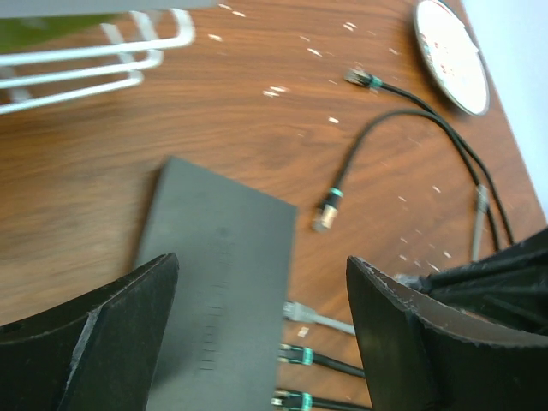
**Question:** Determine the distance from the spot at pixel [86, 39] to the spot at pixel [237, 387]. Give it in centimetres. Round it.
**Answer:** 23 centimetres.

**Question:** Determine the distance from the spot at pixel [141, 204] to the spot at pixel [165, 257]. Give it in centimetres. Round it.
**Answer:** 8 centimetres.

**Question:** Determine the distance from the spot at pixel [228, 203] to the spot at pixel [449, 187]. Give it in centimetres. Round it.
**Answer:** 35 centimetres.

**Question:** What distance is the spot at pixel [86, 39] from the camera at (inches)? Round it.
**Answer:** 8 inches.

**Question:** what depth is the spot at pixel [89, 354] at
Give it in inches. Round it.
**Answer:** 3 inches.

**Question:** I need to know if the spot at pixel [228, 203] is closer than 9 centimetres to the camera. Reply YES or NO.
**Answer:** NO.

